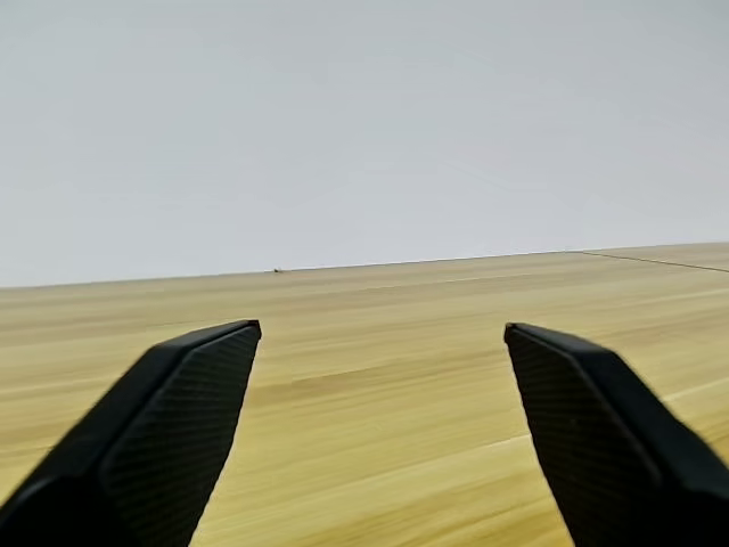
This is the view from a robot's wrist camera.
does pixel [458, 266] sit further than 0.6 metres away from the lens yes
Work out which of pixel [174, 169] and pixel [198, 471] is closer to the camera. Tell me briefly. Comparing pixel [174, 169] with pixel [198, 471], the nearer to the camera is pixel [198, 471].
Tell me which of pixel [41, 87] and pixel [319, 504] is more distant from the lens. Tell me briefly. Measured from the camera, the farther of pixel [41, 87] and pixel [319, 504] is pixel [41, 87].
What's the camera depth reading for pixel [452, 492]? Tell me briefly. Looking through the camera, pixel [452, 492] is about 0.187 metres away.
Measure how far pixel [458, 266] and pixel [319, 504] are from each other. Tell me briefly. Pixel [458, 266] and pixel [319, 504] are 0.655 metres apart.
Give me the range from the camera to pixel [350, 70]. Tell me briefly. The distance between the lens and pixel [350, 70] is 0.615 metres.
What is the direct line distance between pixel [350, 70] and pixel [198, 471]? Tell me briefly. The 3D distance between pixel [350, 70] and pixel [198, 471] comes to 0.700 metres.
